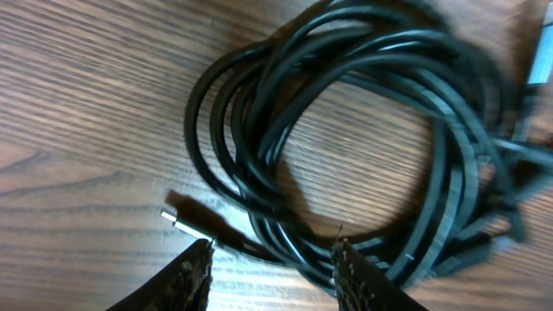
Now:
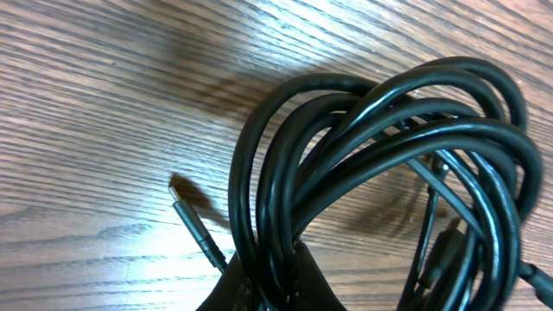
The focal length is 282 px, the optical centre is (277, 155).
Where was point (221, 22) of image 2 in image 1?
out of view
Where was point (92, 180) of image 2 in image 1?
[177, 149]
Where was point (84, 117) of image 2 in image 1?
[176, 82]
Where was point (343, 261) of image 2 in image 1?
hidden
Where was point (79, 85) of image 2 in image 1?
[175, 46]
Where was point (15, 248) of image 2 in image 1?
[102, 211]
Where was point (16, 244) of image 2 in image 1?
[103, 208]
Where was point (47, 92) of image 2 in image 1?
[145, 53]
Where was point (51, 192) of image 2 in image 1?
[138, 158]
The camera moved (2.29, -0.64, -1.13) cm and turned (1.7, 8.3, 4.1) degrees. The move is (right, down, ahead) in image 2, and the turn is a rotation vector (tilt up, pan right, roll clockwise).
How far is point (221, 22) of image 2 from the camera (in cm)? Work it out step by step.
Match in image 1: out of view, so can't triangulate
Estimated depth ~ 11.0 cm
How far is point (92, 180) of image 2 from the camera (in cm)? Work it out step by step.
Match in image 1: (177, 149)
Lens distortion: small
Corrected for the turn = (177, 149) rotated by (-1.7, -8.3, -4.1) degrees = (128, 166)
Disparity in x = 128 - 92 = 36 px
Pixels from centre = 128 - 277 = -149 px
Depth = (focal length * move right - pixels from centre * move ahead) / disparity = (282 * 2.29 - (-149) * (-1.13)) / 36 = (645.78 - 168.37) / 36 = 477.41 / 36 = 13.3 cm
